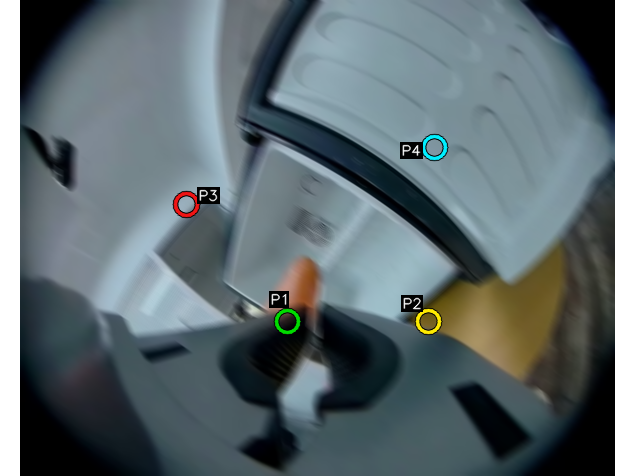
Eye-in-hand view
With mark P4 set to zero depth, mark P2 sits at 5.4 inches.
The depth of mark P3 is 49.8 inches.
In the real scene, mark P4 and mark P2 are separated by 13.5 inches, point to point.
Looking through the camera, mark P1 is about 3.1 inches away.
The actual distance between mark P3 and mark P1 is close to 76.6 inches.
